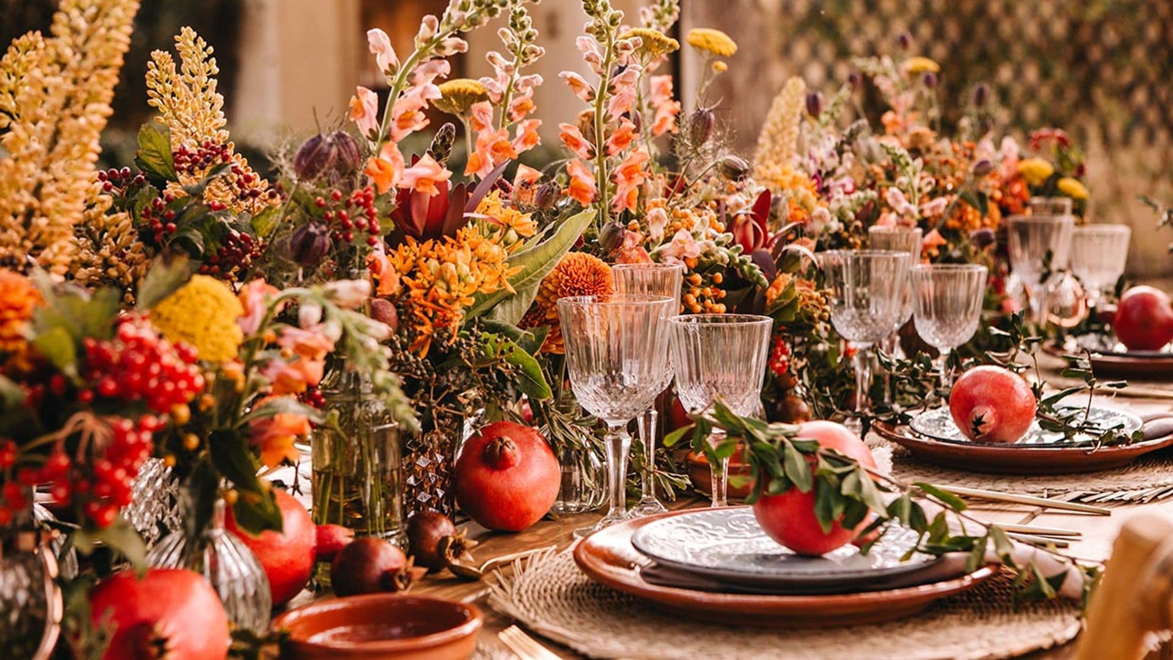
Estimate how far from the lens the embossed silver plate at pixel (762, 555) is.
133 centimetres
Of the crystal wine glass at pixel (646, 420) and the brown ceramic dish at pixel (751, 610), which one is farther from the camera?
The crystal wine glass
Which thing is bigger actually, the brown ceramic dish at pixel (751, 610) or the embossed silver plate at pixel (762, 555)?
The brown ceramic dish
how big is the crystal wine glass at pixel (646, 420) lengthwise
21 centimetres
